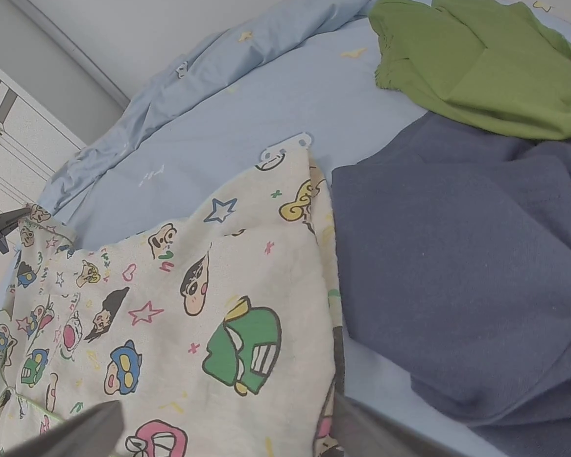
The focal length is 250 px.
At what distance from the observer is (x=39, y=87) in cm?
81.9

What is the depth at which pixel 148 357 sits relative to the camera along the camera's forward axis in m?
0.140

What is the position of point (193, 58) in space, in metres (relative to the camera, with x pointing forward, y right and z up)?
(0.557, -0.200, 0.432)

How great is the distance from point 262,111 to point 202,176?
0.116 m

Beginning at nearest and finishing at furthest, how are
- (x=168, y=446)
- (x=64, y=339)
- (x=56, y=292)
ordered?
(x=168, y=446) < (x=64, y=339) < (x=56, y=292)

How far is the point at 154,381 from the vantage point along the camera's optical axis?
0.126 meters

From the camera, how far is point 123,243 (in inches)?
9.84

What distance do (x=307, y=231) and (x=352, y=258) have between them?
27mm

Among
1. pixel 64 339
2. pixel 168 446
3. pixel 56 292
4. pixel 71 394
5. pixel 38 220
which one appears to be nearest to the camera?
pixel 168 446

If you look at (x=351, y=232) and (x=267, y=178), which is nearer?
(x=351, y=232)

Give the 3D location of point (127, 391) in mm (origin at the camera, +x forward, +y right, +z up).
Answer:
(127, -104, -110)

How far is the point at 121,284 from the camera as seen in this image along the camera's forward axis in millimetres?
213

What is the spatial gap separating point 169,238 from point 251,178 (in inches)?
3.78

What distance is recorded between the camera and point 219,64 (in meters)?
0.477

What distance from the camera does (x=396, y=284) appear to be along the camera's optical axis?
10.5cm

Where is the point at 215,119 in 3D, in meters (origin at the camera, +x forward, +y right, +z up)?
(0.374, -0.099, 0.171)

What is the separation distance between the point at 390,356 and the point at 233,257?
93 mm

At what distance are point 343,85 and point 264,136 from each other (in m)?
0.105

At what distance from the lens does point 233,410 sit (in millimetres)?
92

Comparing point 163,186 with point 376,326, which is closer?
point 376,326

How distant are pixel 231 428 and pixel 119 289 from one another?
0.191m

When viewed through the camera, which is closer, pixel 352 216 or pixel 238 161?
pixel 352 216

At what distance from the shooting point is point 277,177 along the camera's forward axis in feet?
0.625
